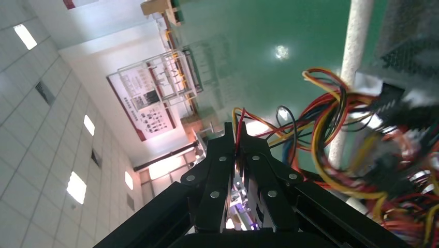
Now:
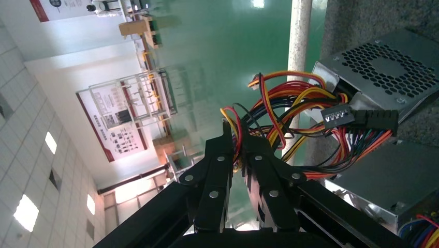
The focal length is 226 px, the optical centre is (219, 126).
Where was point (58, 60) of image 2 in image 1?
[88, 45]
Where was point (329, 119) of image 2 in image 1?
moved
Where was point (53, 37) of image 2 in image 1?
[80, 24]
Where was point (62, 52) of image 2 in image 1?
[90, 37]
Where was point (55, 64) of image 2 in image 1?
[85, 50]
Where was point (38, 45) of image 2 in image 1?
[68, 33]
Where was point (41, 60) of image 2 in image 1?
[72, 47]
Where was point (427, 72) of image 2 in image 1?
out of view
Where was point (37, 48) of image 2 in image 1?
[67, 35]
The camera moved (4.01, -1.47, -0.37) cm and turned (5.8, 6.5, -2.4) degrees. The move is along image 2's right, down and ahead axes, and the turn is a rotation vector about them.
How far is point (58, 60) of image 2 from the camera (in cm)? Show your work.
Same point in image 1: (88, 45)
Lens distortion: small
With the camera's turn undone = (88, 45) rotated by (-5.8, -6.5, 2.4) degrees = (60, 59)
Parallax in x = 60 - 58 = 2 px, too small to triangulate
Depth ≈ 596.7 cm
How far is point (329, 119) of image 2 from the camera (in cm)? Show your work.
Same point in image 1: it moved, so can't triangulate
Depth ≈ 19.1 cm
